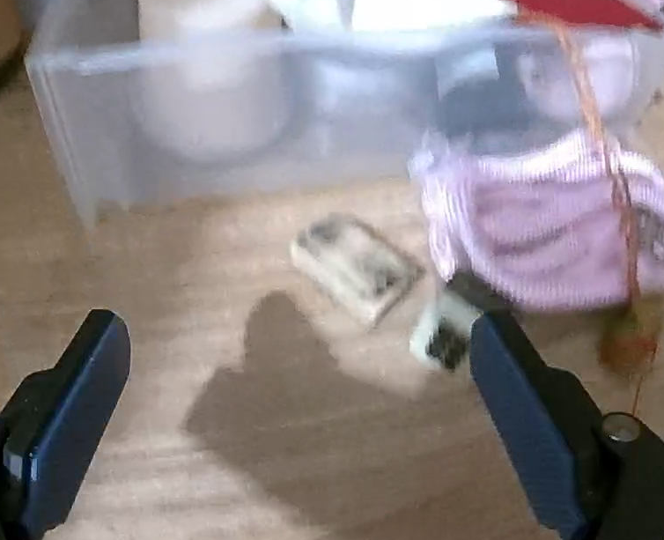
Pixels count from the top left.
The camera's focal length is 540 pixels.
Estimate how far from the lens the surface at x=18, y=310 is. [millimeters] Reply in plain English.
In this image, the depth of the surface at x=18, y=310 is roughly 168 mm.
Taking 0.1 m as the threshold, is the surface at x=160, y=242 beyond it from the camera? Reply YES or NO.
YES.
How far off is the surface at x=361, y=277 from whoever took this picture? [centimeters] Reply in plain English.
The surface at x=361, y=277 sits 18.0 cm from the camera.
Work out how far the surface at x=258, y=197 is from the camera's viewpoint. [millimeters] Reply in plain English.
The surface at x=258, y=197 lies at roughly 207 mm from the camera.
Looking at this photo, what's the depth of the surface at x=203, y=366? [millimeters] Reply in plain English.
The surface at x=203, y=366 appears at a camera distance of 167 mm.
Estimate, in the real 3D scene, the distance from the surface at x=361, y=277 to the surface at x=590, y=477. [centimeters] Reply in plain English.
The real-world distance between the surface at x=361, y=277 and the surface at x=590, y=477 is approximately 11.8 cm.
